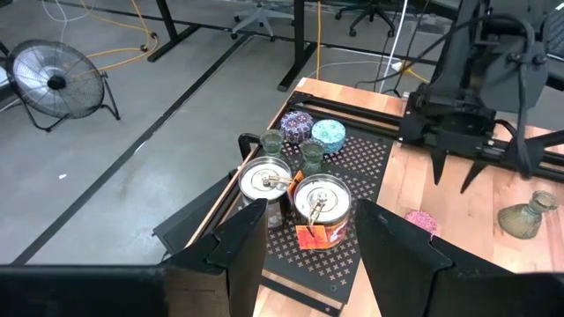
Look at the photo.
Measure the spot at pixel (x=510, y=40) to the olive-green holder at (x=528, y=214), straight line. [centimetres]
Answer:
Straight line: 36.9 centimetres.
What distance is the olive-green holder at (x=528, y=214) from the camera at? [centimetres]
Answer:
53.5 centimetres.
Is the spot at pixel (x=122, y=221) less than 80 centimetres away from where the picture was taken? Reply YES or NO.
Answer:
NO
